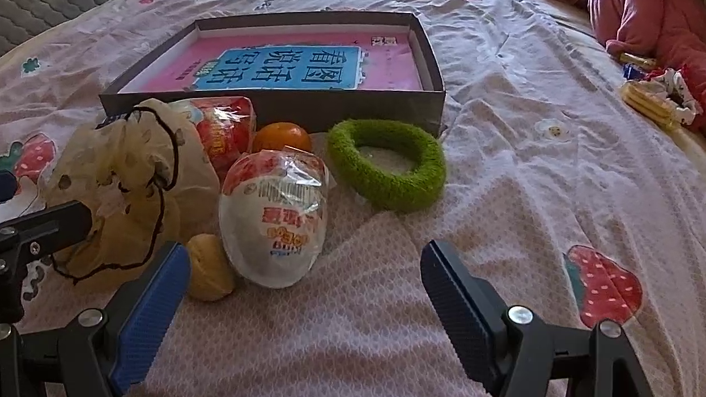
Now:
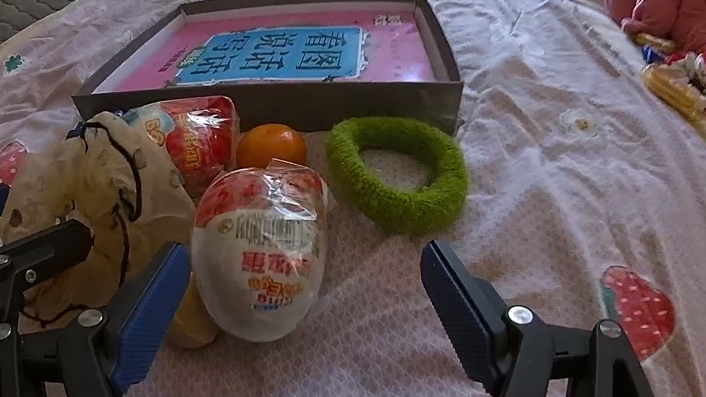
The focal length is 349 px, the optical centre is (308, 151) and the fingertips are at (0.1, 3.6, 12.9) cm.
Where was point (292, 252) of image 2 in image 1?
[302, 209]
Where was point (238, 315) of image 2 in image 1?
[256, 262]
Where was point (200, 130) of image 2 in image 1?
[224, 122]
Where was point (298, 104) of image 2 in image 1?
[304, 110]
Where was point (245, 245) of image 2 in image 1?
[265, 201]
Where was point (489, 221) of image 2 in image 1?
[464, 203]
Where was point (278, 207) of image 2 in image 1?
[292, 175]
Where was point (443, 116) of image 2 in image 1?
[429, 121]
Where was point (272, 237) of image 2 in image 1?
[287, 196]
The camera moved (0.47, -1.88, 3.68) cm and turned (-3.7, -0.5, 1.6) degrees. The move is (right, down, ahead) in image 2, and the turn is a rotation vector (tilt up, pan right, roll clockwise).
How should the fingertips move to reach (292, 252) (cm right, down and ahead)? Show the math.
Match in image 1: (302, 209)
Lens distortion: small
Corrected for the turn = (302, 209) rotated by (3.7, 0.5, -1.6) degrees = (306, 186)
Parallax in y = 186 - 252 = -66 px
Pixels from centre = 186 - 151 = 35 px
Depth = (focal length * move down - pixels from centre * move ahead) / parallax = (349 * (-1.88) - 35 * 3.68) / (-66) = (-656.12 - 128.8) / (-66) = -784.92 / (-66) = 11.9 cm
Right of the camera = (x - centre x) * depth / focal length = (292 - 308) * 11.9 / 349 = -0.5 cm
Down from the camera = (y - centre y) * depth / focal length = (252 - 151) * 11.9 / 349 = 3.4 cm
From the fingertips = (right, down, depth) - fingertips = (-0.5, 3.4, 11.9) - (0.1, 3.6, 12.9) = (-0.6, -0.2, -1.0) cm
Between the fingers? yes
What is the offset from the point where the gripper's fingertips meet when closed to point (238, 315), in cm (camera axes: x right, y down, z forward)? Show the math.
Match in image 1: (256, 262)
Lens distortion: too large to triangulate
Estimated depth ~ 11.1 cm
Right of the camera ~ -2.4 cm
Down from the camera ~ 5.7 cm
From the fingertips = (right, down, depth) - fingertips = (-2.4, 5.7, 11.1) - (0.1, 3.6, 12.9) = (-2.5, 2.1, -1.8) cm
Between the fingers? maybe
